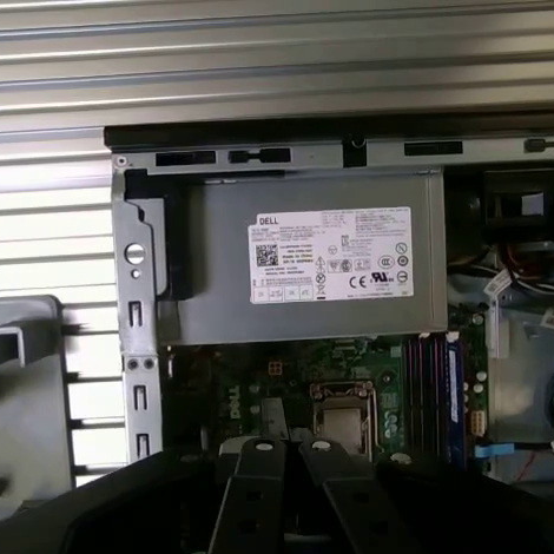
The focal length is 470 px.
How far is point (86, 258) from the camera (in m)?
0.376
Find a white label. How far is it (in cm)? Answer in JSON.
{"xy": [323, 254], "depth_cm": 22.2}
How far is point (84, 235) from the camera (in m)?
0.374
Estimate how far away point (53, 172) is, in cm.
37.2
